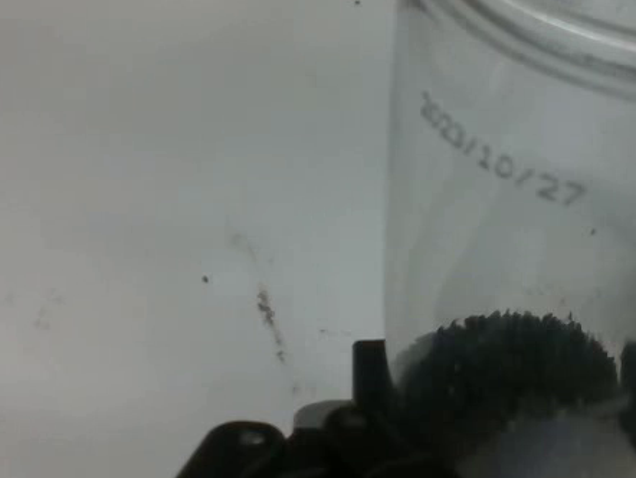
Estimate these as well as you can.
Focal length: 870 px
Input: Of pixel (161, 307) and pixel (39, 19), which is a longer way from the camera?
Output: pixel (39, 19)
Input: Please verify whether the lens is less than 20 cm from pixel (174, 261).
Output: no
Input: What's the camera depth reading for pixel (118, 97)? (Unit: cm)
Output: 48.0
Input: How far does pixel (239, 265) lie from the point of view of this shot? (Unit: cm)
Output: 39.4
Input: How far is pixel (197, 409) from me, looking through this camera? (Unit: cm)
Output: 34.0
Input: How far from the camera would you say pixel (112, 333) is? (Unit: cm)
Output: 36.5
